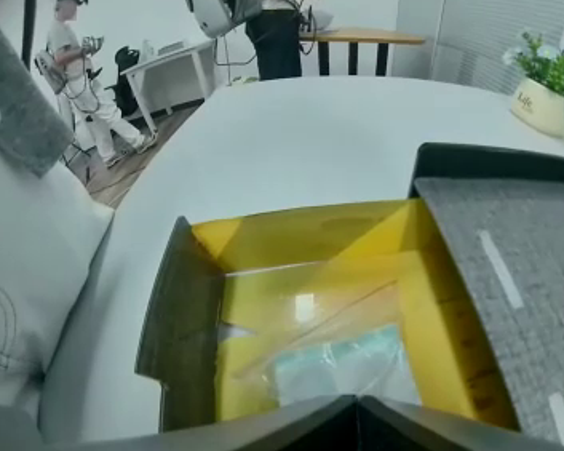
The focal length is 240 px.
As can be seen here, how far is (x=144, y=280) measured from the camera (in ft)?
0.621

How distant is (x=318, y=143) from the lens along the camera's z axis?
0.924 ft

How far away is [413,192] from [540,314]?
86 millimetres

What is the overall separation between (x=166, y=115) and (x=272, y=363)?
11.543ft

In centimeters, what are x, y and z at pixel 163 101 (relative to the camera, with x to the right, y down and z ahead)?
(-149.3, -151.8, 295.9)

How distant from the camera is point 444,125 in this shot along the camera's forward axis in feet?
0.947

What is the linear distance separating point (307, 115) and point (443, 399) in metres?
0.363

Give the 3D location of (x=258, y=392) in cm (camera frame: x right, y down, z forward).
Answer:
(-1.7, 8.3, 10.8)

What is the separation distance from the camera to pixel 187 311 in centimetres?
11.9

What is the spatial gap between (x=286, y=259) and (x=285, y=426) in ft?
0.326

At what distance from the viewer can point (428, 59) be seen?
1.456 m

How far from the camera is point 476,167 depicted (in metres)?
0.100

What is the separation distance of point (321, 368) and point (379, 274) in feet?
0.220

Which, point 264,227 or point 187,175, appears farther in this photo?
point 187,175

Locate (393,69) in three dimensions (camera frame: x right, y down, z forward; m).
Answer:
(1.052, -1.721, 2.249)

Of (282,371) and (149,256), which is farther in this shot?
(149,256)

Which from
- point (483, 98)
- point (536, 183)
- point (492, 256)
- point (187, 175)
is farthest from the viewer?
point (483, 98)

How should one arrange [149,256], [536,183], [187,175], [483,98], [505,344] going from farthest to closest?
[483,98], [187,175], [149,256], [536,183], [505,344]

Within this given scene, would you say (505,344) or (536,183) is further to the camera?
(536,183)

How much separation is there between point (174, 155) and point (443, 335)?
35.9 centimetres

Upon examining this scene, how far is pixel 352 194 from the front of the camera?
205 mm

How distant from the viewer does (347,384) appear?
9.8 cm

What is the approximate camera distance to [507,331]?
0.163 feet
